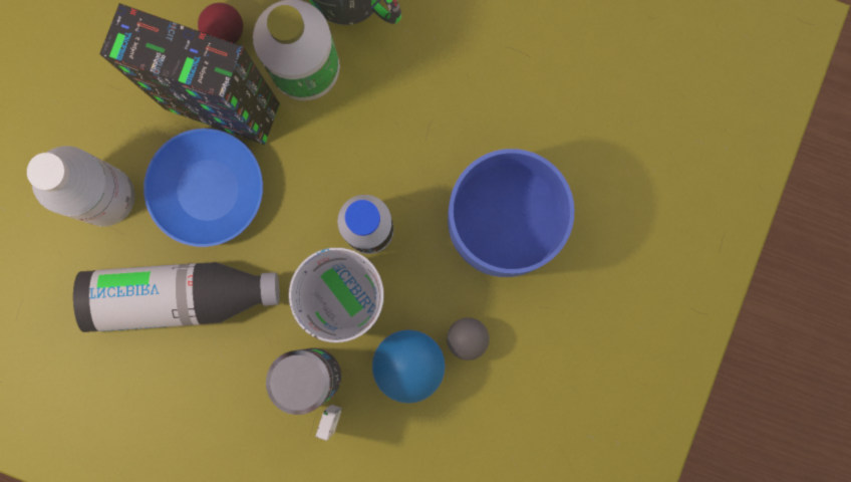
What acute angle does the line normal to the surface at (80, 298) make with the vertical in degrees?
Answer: 3°
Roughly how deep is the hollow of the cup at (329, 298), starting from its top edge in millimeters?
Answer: 102 millimetres
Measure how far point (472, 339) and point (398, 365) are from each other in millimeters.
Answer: 74 millimetres
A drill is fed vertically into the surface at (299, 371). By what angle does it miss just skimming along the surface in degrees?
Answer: 90°
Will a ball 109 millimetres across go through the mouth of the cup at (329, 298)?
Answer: no
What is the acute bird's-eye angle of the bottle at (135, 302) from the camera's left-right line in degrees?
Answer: 4°
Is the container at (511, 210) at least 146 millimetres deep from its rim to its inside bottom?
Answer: no
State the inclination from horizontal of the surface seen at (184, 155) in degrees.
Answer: 38°
